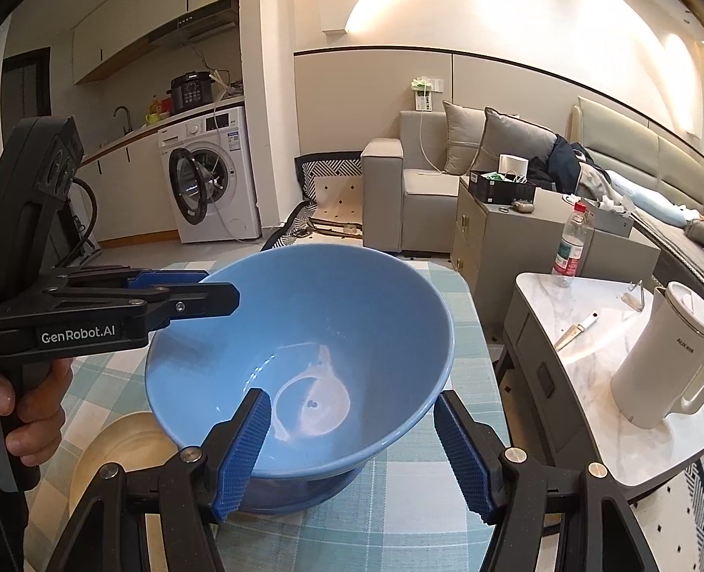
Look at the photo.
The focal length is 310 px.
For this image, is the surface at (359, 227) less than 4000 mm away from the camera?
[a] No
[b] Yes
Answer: b
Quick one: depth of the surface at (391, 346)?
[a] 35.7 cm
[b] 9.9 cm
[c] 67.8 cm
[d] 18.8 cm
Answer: d
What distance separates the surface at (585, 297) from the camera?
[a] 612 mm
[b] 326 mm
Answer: a
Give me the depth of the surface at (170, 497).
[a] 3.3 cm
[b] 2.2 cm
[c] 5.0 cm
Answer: c
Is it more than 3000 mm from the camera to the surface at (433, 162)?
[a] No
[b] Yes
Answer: a
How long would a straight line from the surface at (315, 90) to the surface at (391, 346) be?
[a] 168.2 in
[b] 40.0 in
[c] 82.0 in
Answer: c
